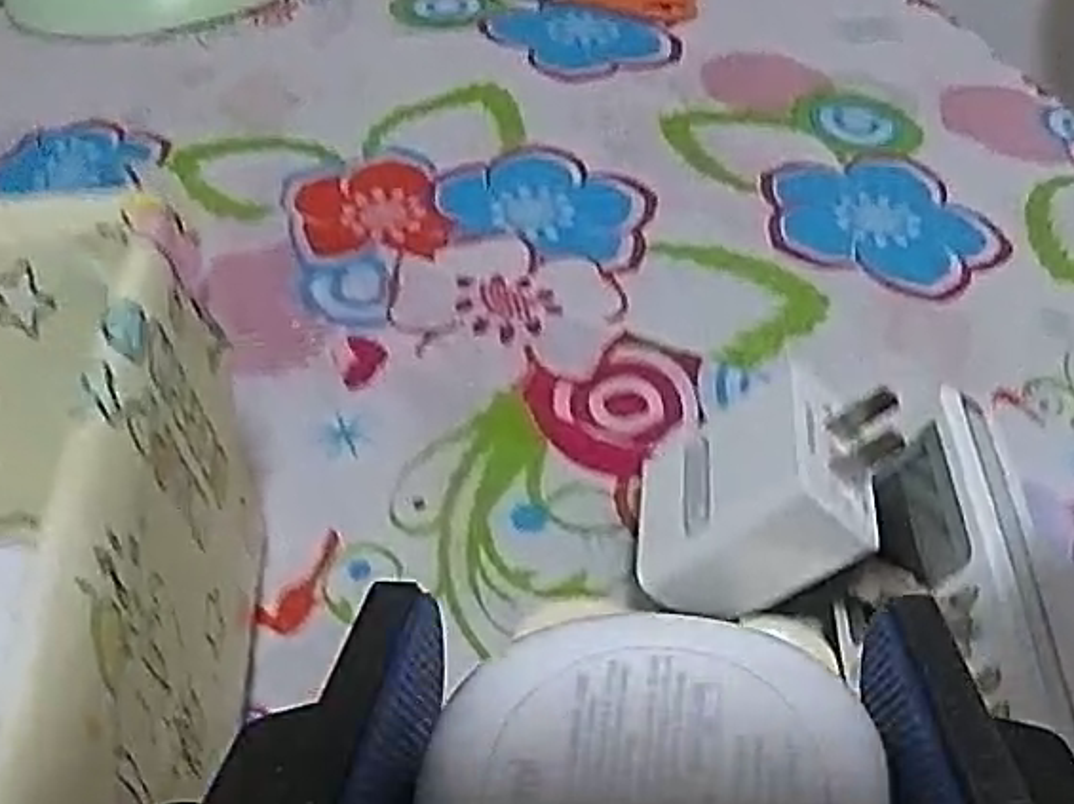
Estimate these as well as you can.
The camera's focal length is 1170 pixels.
If you cut the picture in two and binned the half without the white plug adapter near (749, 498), which half, left or right, did you bin?
left
With the camera turning leftward, would whatever is at the centre of the current view leave the shot later or earlier than the white plug adapter?
later
